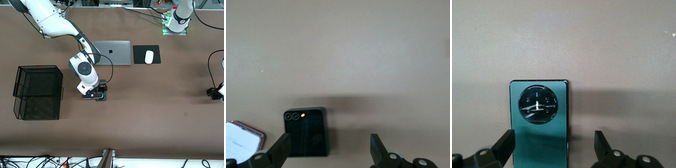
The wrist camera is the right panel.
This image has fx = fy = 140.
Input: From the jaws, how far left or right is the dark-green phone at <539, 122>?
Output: My estimate is 1.9 cm left.
